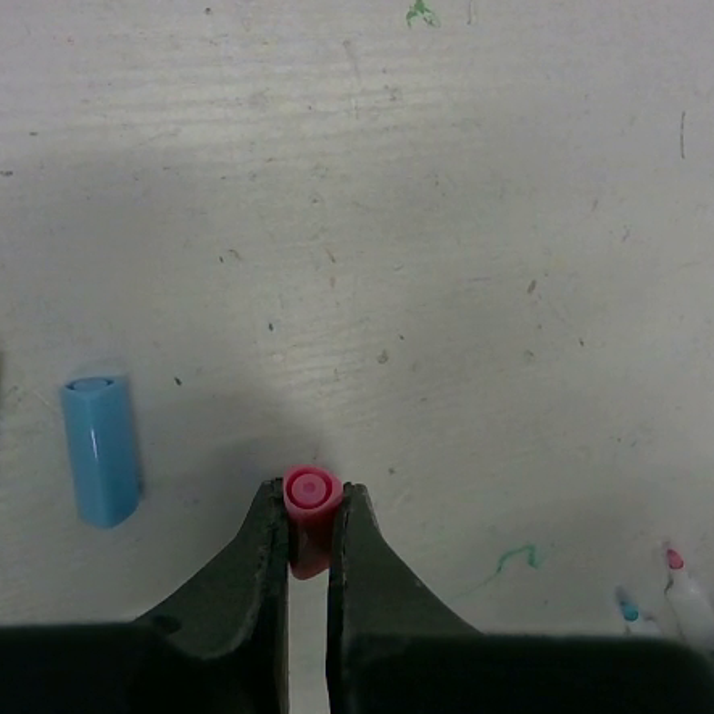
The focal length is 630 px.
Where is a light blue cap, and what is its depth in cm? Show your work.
Location: (94, 403)
Edges: (92, 377), (114, 525)
Size in pixels = √((114 - 92)² + (525 - 377)²) = 150 px
Real size ≈ 3.2 cm
Depth = focal length · real size / size in pixels = 630 · 3.2 / 150 = 13.4 cm
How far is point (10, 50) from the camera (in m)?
0.113
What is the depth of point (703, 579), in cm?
22.1
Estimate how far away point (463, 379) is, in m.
0.165
